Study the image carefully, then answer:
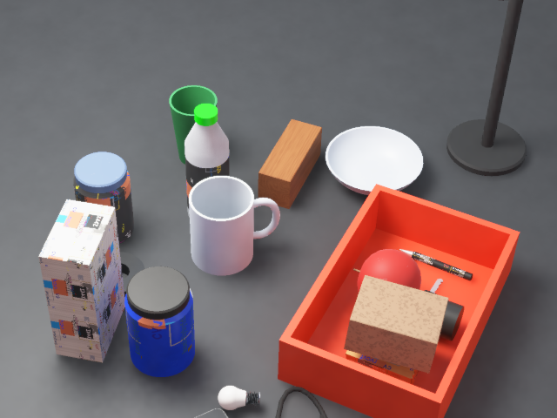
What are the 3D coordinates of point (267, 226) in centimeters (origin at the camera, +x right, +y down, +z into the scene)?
(-1.5, 2.4, 150.8)

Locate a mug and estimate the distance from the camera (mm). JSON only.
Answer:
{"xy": [224, 236], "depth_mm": 1439}

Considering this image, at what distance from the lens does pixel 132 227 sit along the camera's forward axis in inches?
60.27

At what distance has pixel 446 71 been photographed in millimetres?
1816

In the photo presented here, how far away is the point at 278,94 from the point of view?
1.765 meters

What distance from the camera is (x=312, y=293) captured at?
1373mm

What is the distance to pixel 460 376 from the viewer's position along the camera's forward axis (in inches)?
53.76

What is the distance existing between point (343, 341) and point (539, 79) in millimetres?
639

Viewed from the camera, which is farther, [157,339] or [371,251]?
[371,251]

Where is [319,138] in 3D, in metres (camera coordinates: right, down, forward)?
(0.060, -0.101, 1.634)

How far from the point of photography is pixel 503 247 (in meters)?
1.472

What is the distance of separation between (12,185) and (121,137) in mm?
179

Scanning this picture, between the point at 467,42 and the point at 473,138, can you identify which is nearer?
the point at 473,138

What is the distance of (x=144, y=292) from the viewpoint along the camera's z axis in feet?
4.280

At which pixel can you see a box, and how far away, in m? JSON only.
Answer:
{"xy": [83, 279], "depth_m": 1.279}

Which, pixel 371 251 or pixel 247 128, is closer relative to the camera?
pixel 371 251

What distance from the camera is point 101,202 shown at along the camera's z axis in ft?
4.780

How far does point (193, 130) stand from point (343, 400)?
1.308 ft

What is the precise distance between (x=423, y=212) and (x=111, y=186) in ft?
1.343
